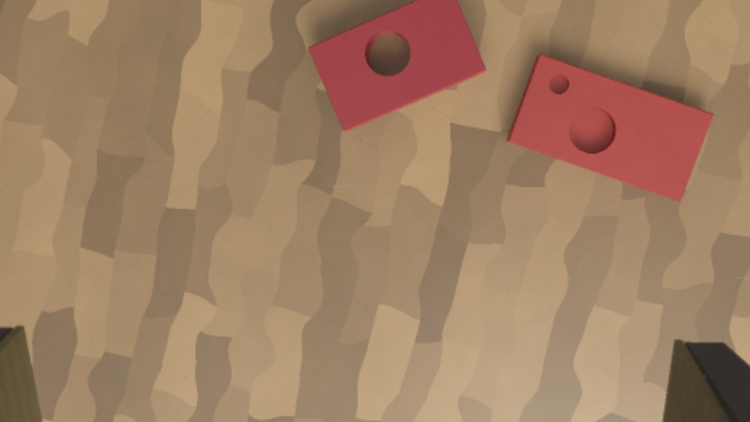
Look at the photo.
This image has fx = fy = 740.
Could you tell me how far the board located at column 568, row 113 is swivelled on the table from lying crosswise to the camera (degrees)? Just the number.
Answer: 19
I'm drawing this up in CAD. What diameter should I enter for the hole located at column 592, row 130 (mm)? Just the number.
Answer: 19
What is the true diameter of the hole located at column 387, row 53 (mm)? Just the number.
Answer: 18
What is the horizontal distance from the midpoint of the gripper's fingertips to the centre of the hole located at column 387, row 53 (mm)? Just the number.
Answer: 64
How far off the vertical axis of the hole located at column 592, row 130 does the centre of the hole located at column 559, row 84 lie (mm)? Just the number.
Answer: 23
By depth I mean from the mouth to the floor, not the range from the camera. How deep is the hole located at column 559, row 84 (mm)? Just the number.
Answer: 4
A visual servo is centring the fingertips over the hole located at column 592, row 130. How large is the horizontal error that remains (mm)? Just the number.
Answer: 79
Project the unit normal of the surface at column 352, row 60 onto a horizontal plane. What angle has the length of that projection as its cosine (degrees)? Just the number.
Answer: 90
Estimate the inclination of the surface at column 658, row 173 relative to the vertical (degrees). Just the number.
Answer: 90
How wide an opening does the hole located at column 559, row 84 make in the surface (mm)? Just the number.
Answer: 8
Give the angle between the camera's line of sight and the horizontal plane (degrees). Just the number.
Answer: 81
